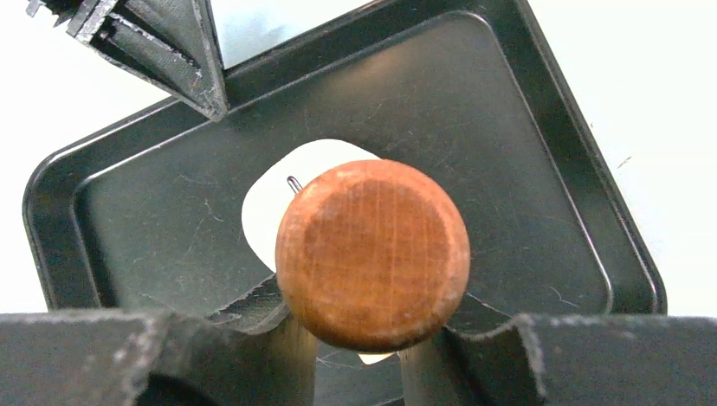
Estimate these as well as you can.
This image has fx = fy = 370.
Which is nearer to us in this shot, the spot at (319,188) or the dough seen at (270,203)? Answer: The spot at (319,188).
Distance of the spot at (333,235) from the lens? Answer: 7.4 centimetres.
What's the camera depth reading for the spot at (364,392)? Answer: 22.8 centimetres.
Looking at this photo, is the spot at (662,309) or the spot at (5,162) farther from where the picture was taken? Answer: The spot at (5,162).
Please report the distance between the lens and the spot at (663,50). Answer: 21.9 centimetres.
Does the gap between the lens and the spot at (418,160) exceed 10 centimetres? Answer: Yes.
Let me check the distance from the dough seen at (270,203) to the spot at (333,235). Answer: 17.8 centimetres.
